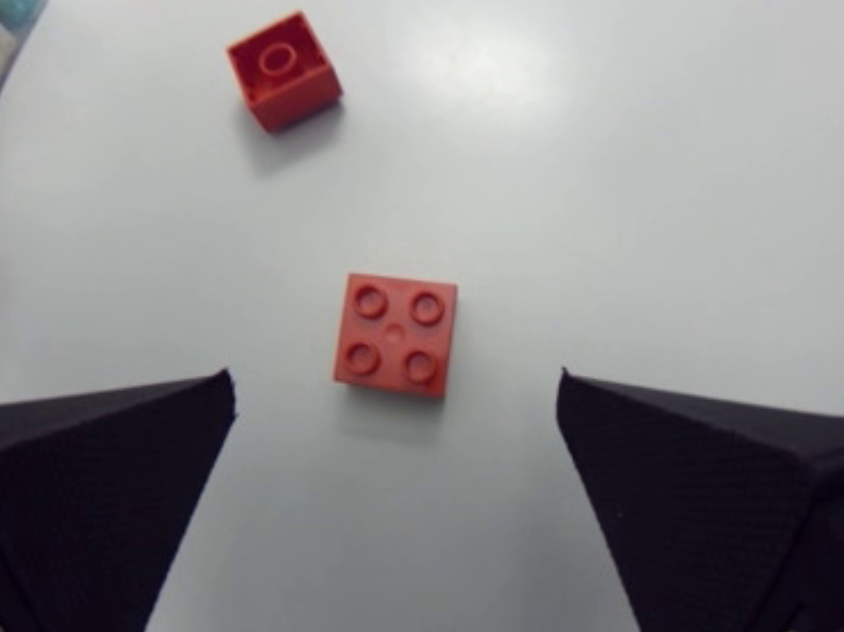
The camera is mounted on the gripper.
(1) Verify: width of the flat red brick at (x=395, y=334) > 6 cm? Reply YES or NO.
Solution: NO
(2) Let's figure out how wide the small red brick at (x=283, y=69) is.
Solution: About 3.3 cm
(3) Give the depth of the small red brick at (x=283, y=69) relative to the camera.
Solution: About 16.8 cm
